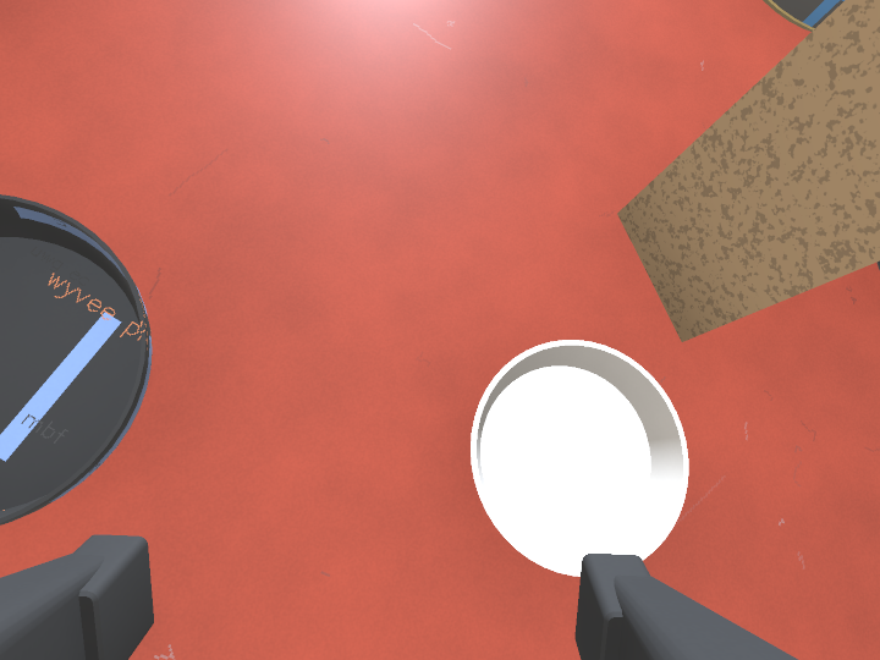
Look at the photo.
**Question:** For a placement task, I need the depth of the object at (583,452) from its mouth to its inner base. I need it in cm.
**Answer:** 1.1

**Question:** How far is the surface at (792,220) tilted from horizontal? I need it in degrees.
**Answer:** 90

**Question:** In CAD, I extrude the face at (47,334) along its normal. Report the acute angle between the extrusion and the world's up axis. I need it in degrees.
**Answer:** 0

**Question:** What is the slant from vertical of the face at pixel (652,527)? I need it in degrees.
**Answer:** 20

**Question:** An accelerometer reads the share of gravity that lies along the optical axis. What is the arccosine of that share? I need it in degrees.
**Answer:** 19

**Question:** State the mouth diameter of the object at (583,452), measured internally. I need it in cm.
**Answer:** 6.0

